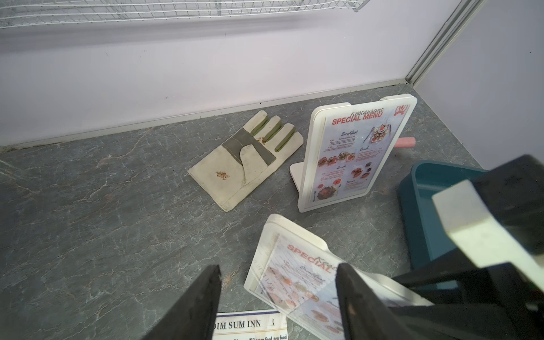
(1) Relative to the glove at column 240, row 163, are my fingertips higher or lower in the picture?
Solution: lower
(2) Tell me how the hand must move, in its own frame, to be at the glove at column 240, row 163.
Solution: left 7.6 cm; down 10.3 cm; forward 33.4 cm
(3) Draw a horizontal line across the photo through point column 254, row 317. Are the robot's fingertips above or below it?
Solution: above
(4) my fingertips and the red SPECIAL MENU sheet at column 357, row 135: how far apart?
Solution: 25.9 cm
